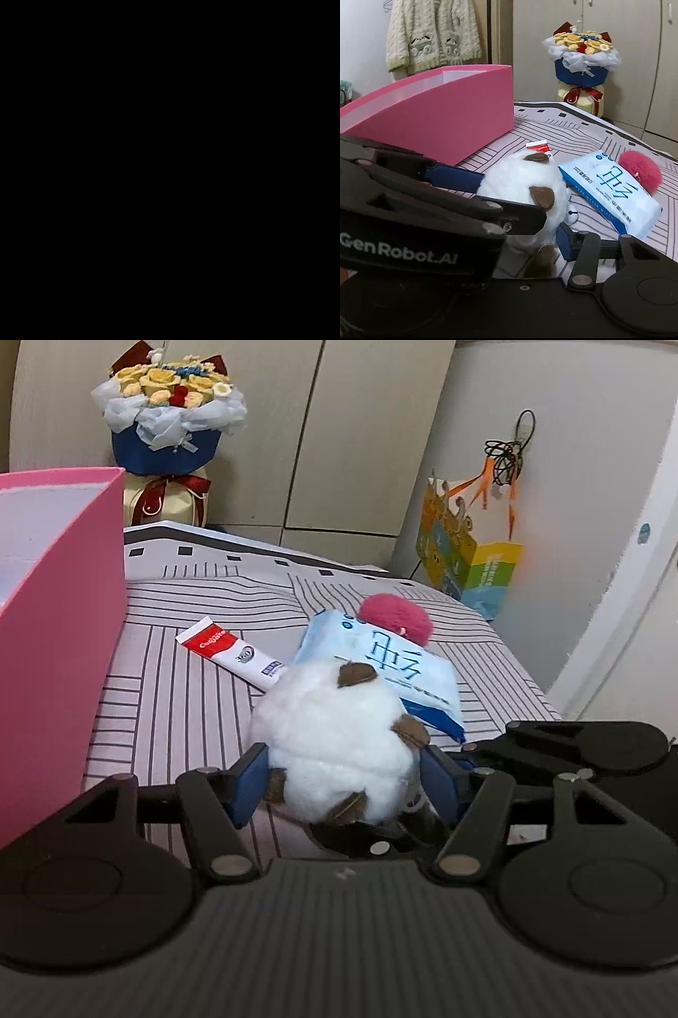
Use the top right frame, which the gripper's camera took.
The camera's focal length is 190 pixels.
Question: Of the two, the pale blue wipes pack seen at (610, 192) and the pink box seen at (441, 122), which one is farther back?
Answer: The pink box.

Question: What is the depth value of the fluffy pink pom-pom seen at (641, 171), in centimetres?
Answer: ~19.4 cm.

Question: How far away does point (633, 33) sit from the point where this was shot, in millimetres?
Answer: ~539 mm.

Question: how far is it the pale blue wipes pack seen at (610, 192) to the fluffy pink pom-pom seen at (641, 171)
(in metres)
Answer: ~0.063 m.

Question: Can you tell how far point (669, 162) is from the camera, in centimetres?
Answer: ~27.1 cm.

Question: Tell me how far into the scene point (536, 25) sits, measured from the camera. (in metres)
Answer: ~0.745 m.

